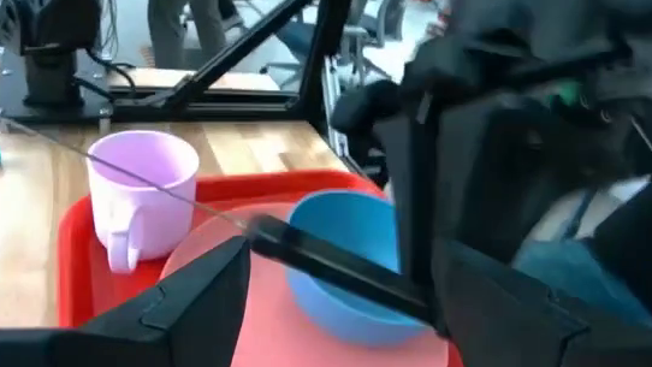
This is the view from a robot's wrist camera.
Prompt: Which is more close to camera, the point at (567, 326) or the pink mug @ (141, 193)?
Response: Between the point at (567, 326) and the pink mug @ (141, 193), the one more in the foreground is the point at (567, 326).

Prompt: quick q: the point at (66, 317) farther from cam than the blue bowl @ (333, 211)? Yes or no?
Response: no

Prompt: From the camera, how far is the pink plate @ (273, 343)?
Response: From where the picture was taken, the pink plate @ (273, 343) is about 306 millimeters away.

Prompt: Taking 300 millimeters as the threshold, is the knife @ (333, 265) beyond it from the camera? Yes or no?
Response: no

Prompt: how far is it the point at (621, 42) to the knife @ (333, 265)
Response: The actual distance between the point at (621, 42) and the knife @ (333, 265) is close to 99 millimeters.

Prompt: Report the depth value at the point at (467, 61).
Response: The camera is separated from the point at (467, 61) by 134 millimeters.

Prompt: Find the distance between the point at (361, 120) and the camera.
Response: The distance between the camera and the point at (361, 120) comes out to 200 millimeters.

